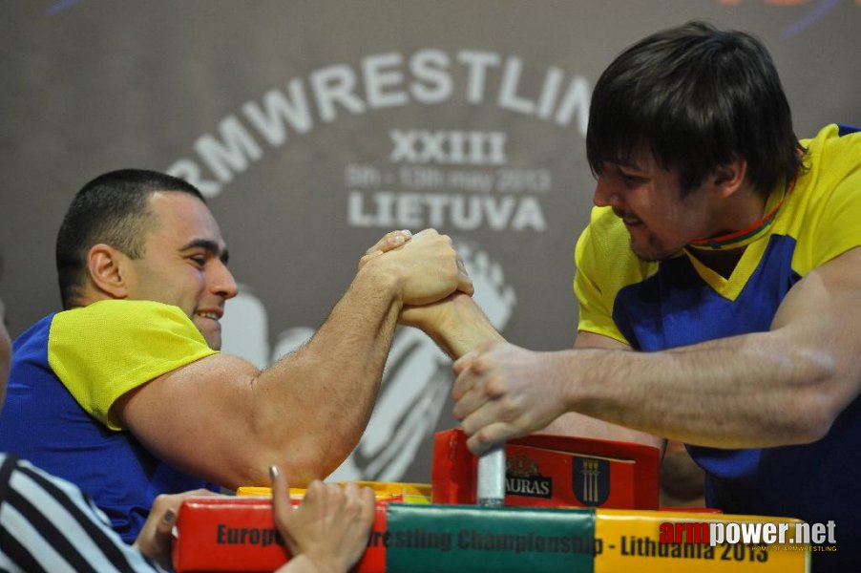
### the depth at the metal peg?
1.90 meters

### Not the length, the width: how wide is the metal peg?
0.03 meters

